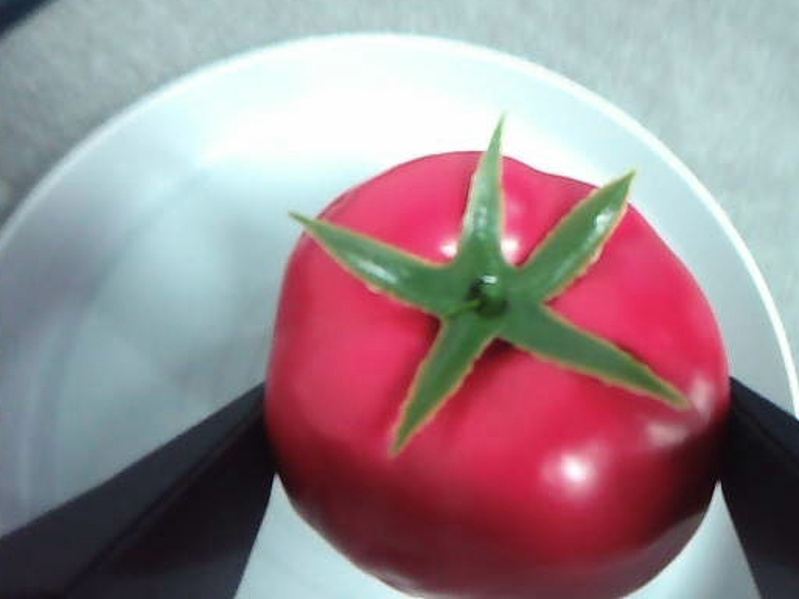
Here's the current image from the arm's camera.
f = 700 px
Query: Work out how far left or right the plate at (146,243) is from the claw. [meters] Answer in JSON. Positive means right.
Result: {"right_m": -0.086}
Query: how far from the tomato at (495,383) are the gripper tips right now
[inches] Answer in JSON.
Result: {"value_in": 1.3}
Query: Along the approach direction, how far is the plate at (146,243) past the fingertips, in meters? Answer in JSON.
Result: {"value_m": 0.054}
